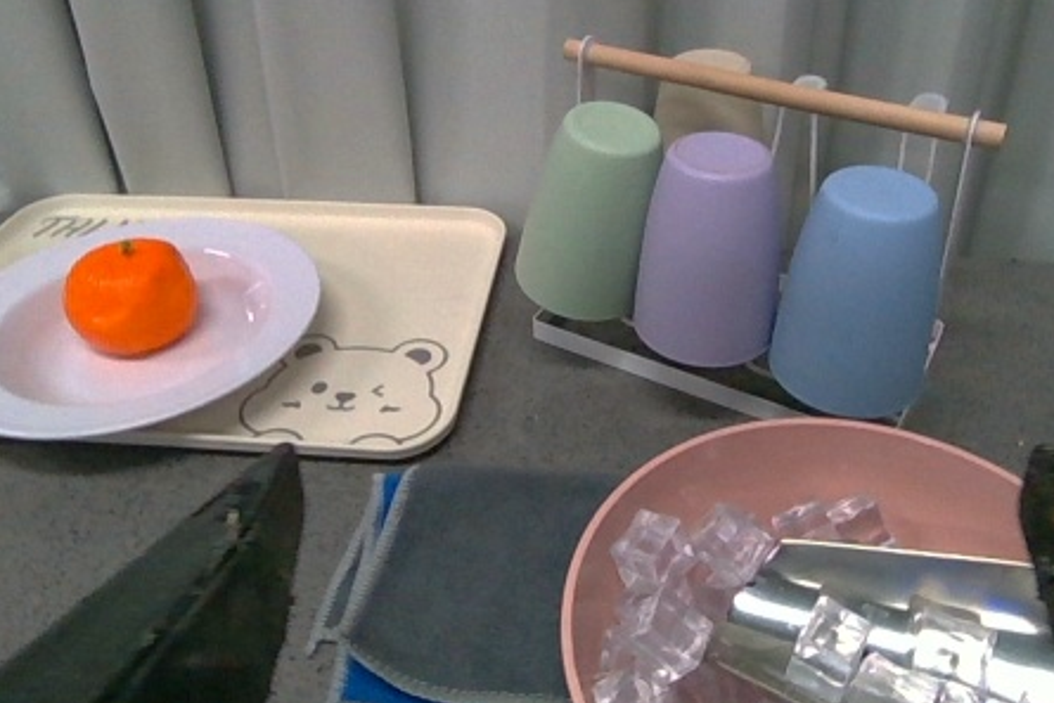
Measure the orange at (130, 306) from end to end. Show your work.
True span ≈ 7.1 cm
Opposite edges: (130, 240), (130, 356)
Apparent span = 356 - 240 = 116 px
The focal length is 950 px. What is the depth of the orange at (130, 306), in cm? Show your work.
Distance from the camera = focal length * true span / apparent span = 950 * 7.1 / 116 = 58.1 cm
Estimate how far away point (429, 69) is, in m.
0.683
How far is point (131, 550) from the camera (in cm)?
45.9
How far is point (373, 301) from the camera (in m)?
0.638
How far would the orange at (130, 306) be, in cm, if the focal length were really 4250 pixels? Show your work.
Distance from the camera = focal length * true span / apparent span = 4250 * 7.1 / 116 = 260.1 cm
